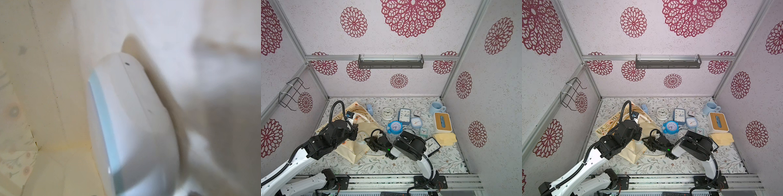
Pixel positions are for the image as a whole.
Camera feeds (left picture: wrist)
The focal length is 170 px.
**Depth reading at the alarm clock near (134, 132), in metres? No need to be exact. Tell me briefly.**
Somewhere near 0.08 metres.

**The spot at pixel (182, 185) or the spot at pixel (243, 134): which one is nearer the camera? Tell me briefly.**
Going with the spot at pixel (243, 134).

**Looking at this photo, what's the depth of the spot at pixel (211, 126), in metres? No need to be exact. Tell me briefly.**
0.07 metres, roughly.

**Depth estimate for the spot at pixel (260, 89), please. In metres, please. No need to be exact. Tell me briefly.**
It's about 0.04 metres away.

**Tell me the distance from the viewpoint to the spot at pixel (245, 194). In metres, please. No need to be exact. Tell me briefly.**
Roughly 0.05 metres.

